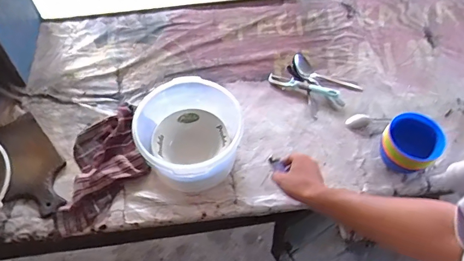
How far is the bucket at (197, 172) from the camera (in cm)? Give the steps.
Edges: (187, 75), (187, 192)
Actual size parallel to the image plane ≈ 24.3 cm
Size in the image = 192 − 75 = 117 px
Focal length ≈ 410 px
Distance from the camera = focal length × actual size / size in the image = 410 × 24.3 / 117 = 85.2 cm
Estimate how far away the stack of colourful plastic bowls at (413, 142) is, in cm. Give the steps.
Edges: (380, 142), (446, 142)
Actual size parallel to the image plane ≈ 13.9 cm
Size in the image = 446 − 380 = 66 px
Distance from the camera = focal length × actual size / size in the image = 410 × 13.9 / 66 = 86.3 cm
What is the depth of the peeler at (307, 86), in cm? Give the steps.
Edges: (267, 78), (339, 93)
Actual size parallel to the image plane ≈ 18.2 cm
Size in the image = √((339 − 267)² + (93 − 78)²) = 74 px
Distance from the camera = focal length × actual size / size in the image = 410 × 18.2 / 74 = 100.8 cm
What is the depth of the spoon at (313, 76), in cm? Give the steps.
Edges: (295, 54), (362, 91)
Actual size parallel to the image plane ≈ 19.0 cm
Size in the image = √((362 − 295)² + (91 − 54)²) = 77 px
Distance from the camera = focal length × actual size / size in the image = 410 × 19.0 / 77 = 101.2 cm
